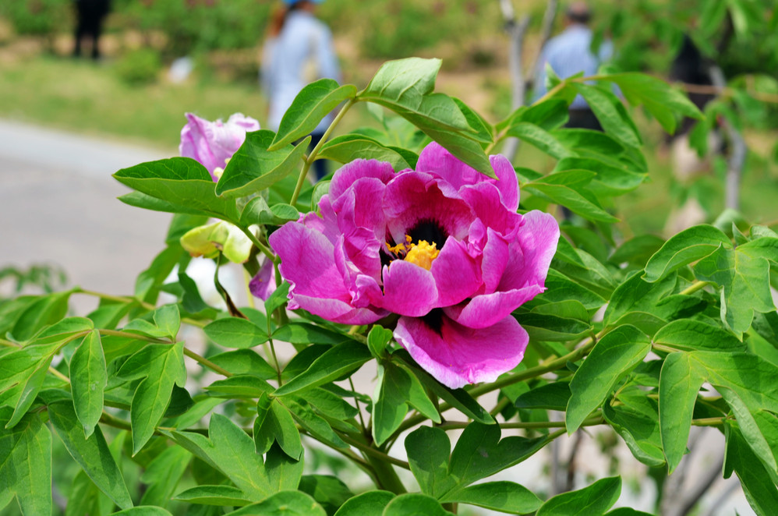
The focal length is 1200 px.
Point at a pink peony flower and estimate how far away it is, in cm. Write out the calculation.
Pixel: (424, 259)
Endpoints: (281, 227), (541, 290)
Size in pixels = sqrt((541 - 281)^2 + (290 - 227)^2) = 268 px
True size: about 14.3 cm
Distance = focal length * true size / size in pixels = 1200 * 14.3 / 268 = 64.0 cm
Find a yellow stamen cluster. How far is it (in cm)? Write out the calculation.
Pixel: (416, 252)
Endpoints: (387, 245), (436, 256)
Size in pixels = sqrt((436 - 387)^2 + (256 - 245)^2) = 50 px
True size: about 2.9 cm
Distance = focal length * true size / size in pixels = 1200 * 2.9 / 50 = 69.6 cm
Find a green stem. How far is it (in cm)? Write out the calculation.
Pixel: (316, 151)
Endpoints: (289, 203), (352, 98)
Size in pixels = sqrt((352 - 289)^2 + (203 - 98)^2) = 122 px
True size: about 6.8 cm
Distance = focal length * true size / size in pixels = 1200 * 6.8 / 122 = 66.9 cm
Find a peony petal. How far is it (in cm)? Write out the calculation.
Pixel: (461, 348)
Endpoints: (394, 337), (522, 355)
Size in pixels = sqrt((522 - 394)^2 + (355 - 337)^2) = 129 px
True size: about 6.8 cm
Distance = focal length * true size / size in pixels = 1200 * 6.8 / 129 = 63.3 cm
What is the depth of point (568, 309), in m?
0.646
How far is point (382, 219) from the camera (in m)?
0.686
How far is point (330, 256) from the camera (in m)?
0.641
